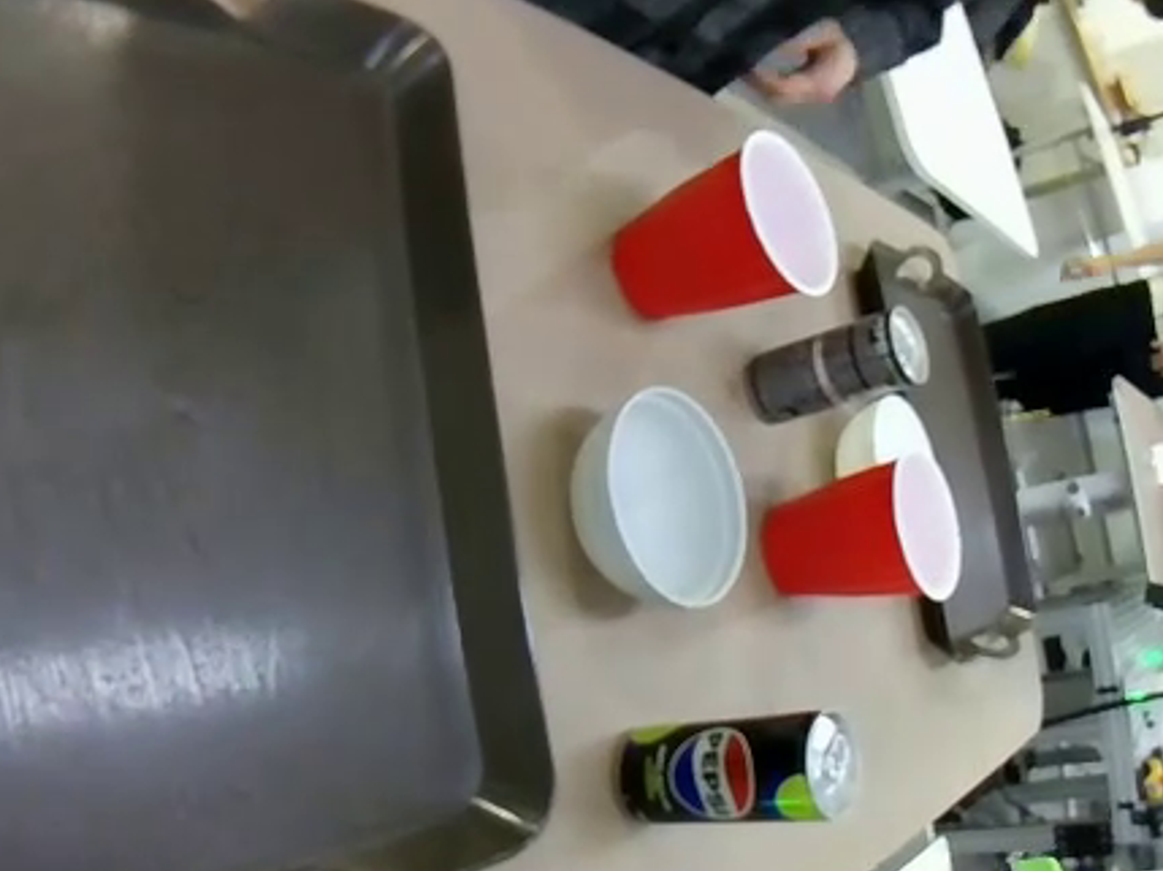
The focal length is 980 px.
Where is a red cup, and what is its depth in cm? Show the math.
Location: (852, 535)
Edges: (769, 573), (954, 518)
Size in the image = √((954 - 769)² + (573 - 518)²) = 193 px
True size ≈ 13.8 cm
Depth = focal length · true size / size in the image = 980 · 13.8 / 193 = 70.1 cm
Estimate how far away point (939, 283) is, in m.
1.082
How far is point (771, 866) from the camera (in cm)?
66.6
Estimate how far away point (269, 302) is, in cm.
39.2
